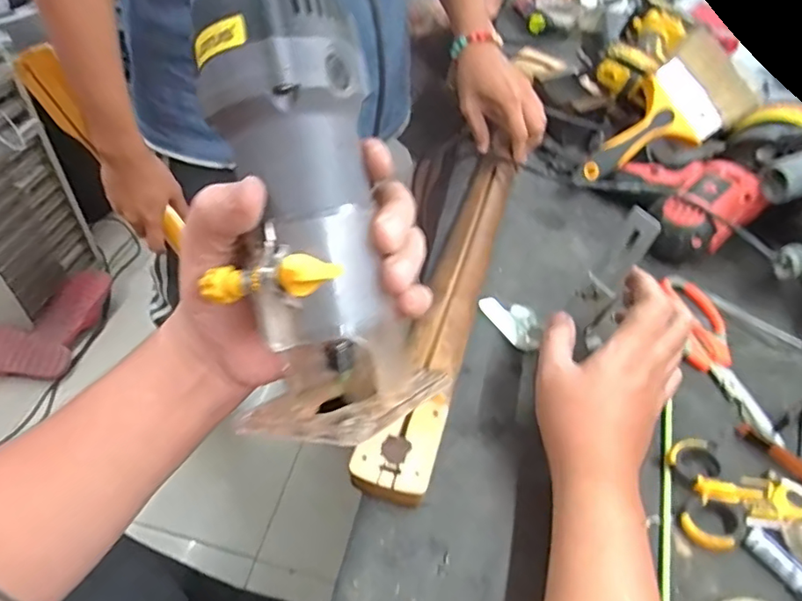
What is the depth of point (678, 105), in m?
0.63
